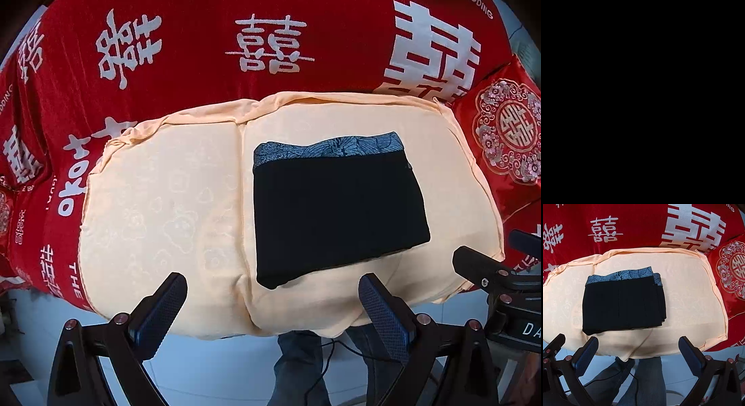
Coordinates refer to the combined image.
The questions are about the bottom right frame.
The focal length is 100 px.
If I'm looking through this camera, how far away is point (698, 339)?
=> 14.3 in
What distance separates the peach cushion at pixel (687, 300) from the camera?
=> 16.0 in
How distant is the peach cushion at pixel (687, 300) from point (667, 311)?
=> 4.4 in
